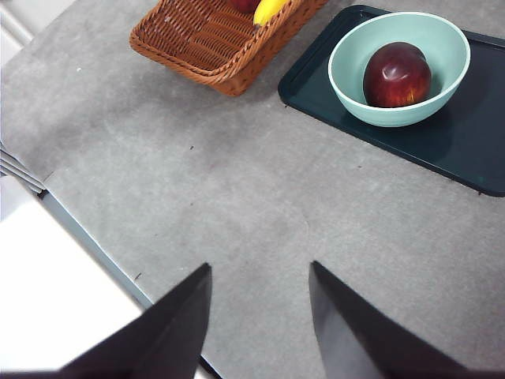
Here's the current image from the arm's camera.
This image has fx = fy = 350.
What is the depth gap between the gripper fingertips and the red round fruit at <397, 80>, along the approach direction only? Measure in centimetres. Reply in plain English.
Looking down the gripper's axis, the fingertips are behind the red round fruit at <397, 80> by 22.4 cm.
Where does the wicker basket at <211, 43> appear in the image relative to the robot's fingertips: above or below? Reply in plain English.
In the image, the wicker basket at <211, 43> is above the robot's fingertips.
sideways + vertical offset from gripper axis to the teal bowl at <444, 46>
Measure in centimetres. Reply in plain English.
The sideways and vertical offset from the gripper's axis to the teal bowl at <444, 46> is 17.2 cm right and 7.5 cm up.
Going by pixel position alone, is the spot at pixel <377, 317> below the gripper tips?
Yes.
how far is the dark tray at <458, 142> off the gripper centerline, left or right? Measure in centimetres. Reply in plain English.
To line the gripper up with the dark tray, it needs to move 18.2 cm right.
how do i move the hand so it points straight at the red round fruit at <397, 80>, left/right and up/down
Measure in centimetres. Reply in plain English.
Centering the claw on the red round fruit at <397, 80> means moving it 12.1 cm right and 4.7 cm up.
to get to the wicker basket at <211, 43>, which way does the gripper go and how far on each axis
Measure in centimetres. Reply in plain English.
The TCP reaches the wicker basket after a tool-frame translation of 6.6 cm left, 8.1 cm up and 43.0 cm forward.
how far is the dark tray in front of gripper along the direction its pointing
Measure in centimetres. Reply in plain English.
Depth-wise, along the approach, the dark tray lies in front of the fingers by 21.5 cm.
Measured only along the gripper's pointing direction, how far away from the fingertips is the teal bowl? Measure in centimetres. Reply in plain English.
To be level with the teal bowl, the gripper must still advance 25.2 cm.
